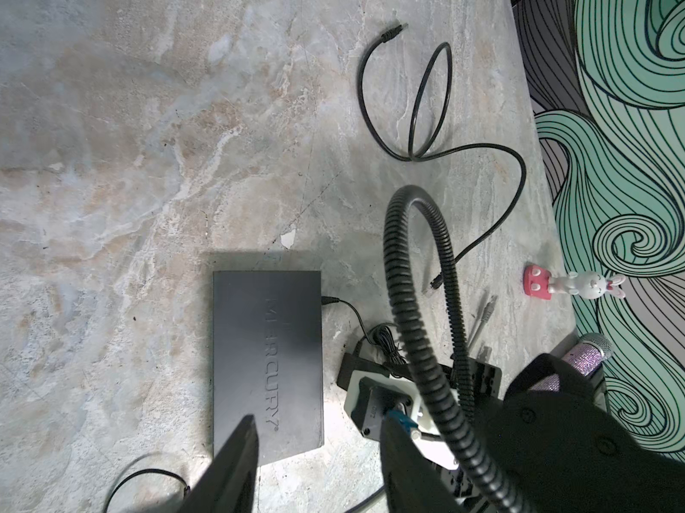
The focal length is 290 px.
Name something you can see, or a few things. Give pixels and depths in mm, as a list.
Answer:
- black barrel plug [329,299]: 311 mm

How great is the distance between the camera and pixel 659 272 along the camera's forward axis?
57.5 centimetres

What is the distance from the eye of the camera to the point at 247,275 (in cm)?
24.7

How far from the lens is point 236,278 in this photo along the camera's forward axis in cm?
24.2

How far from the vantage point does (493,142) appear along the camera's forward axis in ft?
1.677

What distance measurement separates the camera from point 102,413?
202 mm

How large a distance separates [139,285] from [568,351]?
2.395 feet

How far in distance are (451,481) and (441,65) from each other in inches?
19.32

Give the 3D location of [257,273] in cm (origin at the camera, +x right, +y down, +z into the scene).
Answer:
(-7.7, 1.5, 25.2)

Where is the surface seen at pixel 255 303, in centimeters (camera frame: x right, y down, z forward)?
(-7.8, 3.9, 24.9)

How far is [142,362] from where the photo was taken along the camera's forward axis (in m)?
0.219

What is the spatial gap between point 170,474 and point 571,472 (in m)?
0.270

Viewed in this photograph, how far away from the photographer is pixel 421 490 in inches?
2.52

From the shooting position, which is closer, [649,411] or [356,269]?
[356,269]

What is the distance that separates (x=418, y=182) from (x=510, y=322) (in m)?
0.281

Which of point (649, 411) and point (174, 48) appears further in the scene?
point (649, 411)

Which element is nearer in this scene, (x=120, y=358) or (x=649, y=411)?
(x=120, y=358)

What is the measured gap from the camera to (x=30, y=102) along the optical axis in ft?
0.634
